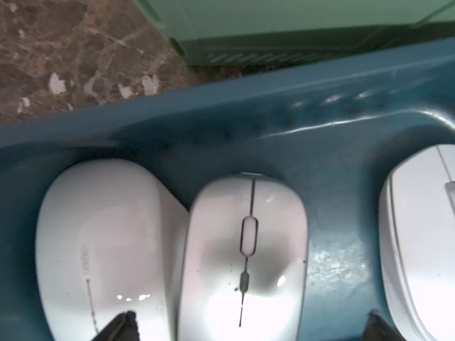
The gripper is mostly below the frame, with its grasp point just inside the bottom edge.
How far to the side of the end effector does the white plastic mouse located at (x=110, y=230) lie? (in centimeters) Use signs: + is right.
-5.6
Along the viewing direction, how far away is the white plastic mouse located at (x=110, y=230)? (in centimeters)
11.6
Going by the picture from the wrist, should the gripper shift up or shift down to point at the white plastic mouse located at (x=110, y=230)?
up
